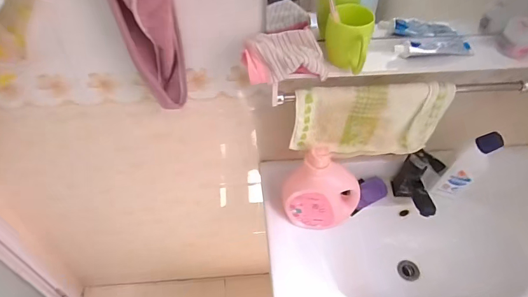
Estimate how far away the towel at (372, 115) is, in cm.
81.9
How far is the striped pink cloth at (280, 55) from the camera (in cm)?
68.1
